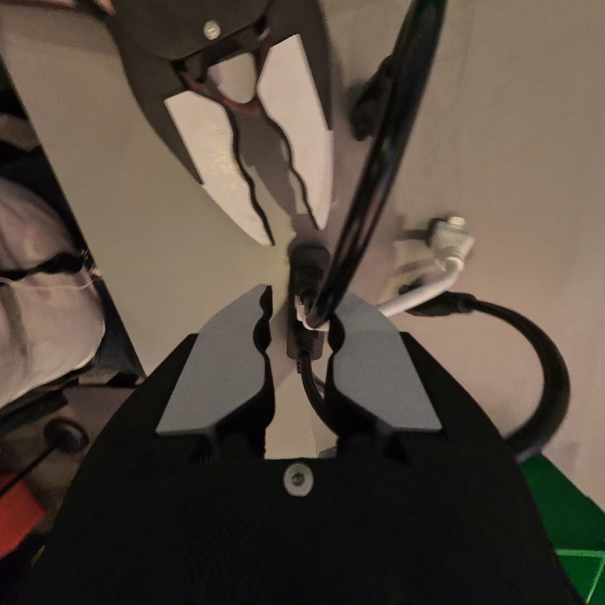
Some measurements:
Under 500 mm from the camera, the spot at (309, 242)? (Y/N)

Y

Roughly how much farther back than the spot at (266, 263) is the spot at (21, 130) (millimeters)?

552

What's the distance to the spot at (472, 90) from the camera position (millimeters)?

201

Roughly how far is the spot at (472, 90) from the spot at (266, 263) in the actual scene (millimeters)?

224

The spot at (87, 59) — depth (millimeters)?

216

